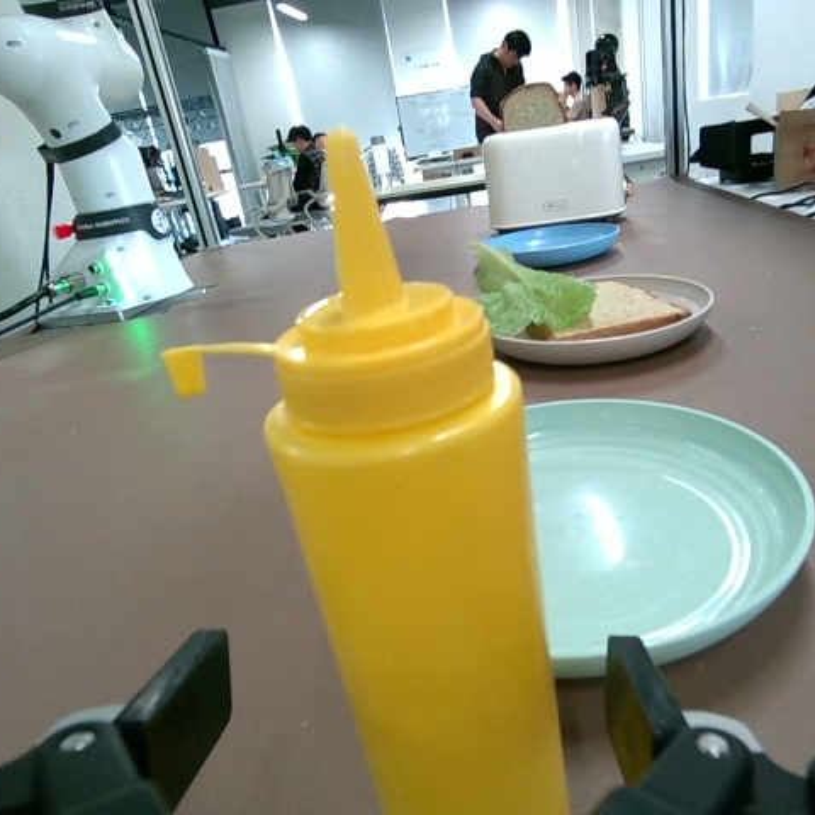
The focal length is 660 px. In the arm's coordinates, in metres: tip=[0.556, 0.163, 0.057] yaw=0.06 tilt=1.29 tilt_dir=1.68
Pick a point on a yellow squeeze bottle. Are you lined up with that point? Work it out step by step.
Yellow squeeze bottle: at (393, 432)
Going straight down, the gripper lands at: (464, 812)
Error right in the picture ≈ 0.011 m, ignoring height (the point only appears left of the landing spot because of the viewpoint)
Error up in the picture ≈ -0.037 m, ignoring height (the point only appears above the landing spot because of the viewpoint)
Picture right, in the arm's axes = (cos(yaw), sin(yaw)) = (cos(0.06), sin(0.06)) = (0.998, 0.060)
Picture up, in the arm's axes = (-sin(yaw), cos(yaw)) = (-0.060, 0.998)
Move = error right × picture right + error up × picture up = 0.011 × (0.998, 0.060) + (-0.037) × (-0.060, 0.998) = (0.013, -0.036) m
Goal = tip + move = (0.556, 0.163) + (0.013, -0.036) = (0.569, 0.127) m
Length of the move = √(0.013² + (-0.036)²) = 0.038 m
Lined up (within 0.02 m)? 0.038 ≥ 0.02, so no
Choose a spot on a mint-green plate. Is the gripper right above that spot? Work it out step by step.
Mint-green plate: at (676, 517)
Going straight down, the gripper lands at: (464, 812)
Error right in the picture ≈ 0.097 m
Error up in the picture ≈ 0.120 m
Picture right, in the arm's axes = (cos(yaw), sin(yaw)) = (cos(0.06), sin(0.06)) = (0.998, 0.060)
Picture up, in the arm's axes = (-sin(yaw), cos(yaw)) = (-0.060, 0.998)
Move = error right × picture right + error up × picture up = 0.097 × (0.998, 0.060) + 0.120 × (-0.060, 0.998) = (0.090, 0.126) m
Goal = tip + move = (0.556, 0.163) + (0.090, 0.126) = (0.646, 0.289) m
Length of the move = √(0.090² + 0.126²) = 0.155 m
Lined up (within 0.02 m)? 0.155 ≥ 0.02, so no
